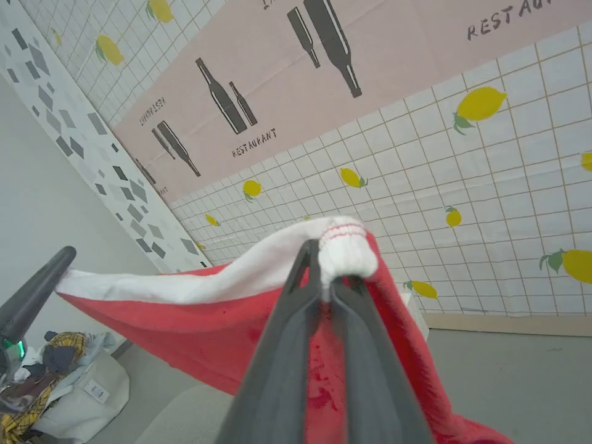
[request] Which is farther out, the bag seen at (95,401) or point (531,135)? Tell me briefly.
[reply] The bag seen at (95,401).
[request] Say which is more distant from the camera: point (134,61) or point (520,147). Tell me briefly.
[reply] Point (134,61), I'd say.
[request] Relative to the camera, is point (359,153) farther off than point (56,171)? Reply YES or NO.
[reply] NO
[request] dist the bag seen at (95,401) to point (134,61)? Tell me briefly.
[reply] 1349 mm or so.
